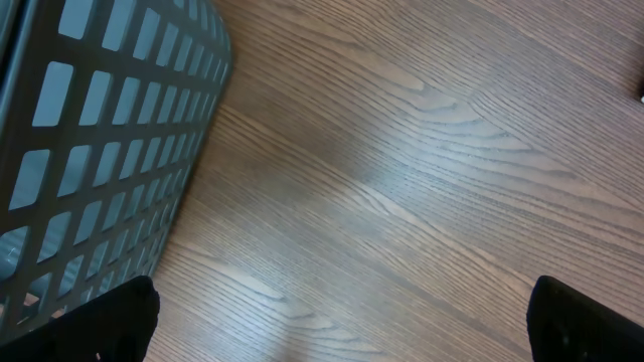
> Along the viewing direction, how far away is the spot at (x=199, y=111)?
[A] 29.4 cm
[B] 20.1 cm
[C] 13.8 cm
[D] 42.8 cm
[A]
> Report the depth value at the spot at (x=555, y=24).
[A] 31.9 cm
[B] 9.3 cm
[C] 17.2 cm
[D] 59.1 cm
[A]
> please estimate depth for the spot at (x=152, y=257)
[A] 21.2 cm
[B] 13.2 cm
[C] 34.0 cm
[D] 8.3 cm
[C]
